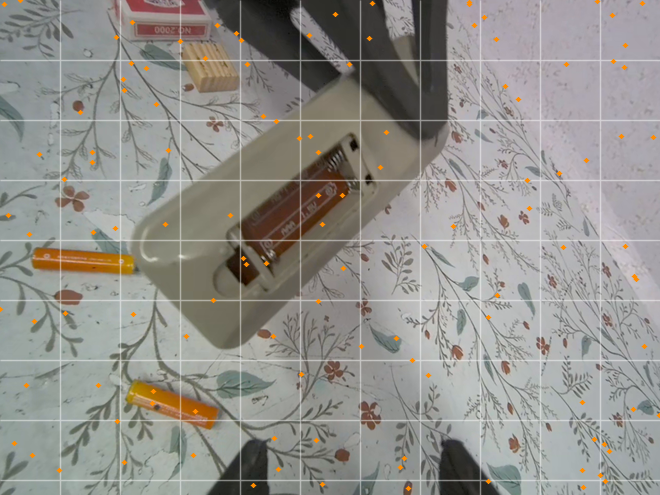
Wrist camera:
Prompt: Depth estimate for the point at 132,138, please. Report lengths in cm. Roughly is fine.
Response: I'd estimate 24 centimetres.

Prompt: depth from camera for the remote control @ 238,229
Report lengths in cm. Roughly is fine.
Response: About 10 centimetres.

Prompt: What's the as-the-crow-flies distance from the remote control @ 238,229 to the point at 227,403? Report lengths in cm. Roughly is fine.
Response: Straight line: 13 centimetres.

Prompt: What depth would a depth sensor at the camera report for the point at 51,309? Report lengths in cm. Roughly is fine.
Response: 18 centimetres or so.

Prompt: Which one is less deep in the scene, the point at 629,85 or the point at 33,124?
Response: The point at 33,124 is in front.

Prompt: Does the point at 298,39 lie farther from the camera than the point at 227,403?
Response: No

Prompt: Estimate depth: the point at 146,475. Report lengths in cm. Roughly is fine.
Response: Roughly 17 centimetres from the viewpoint.

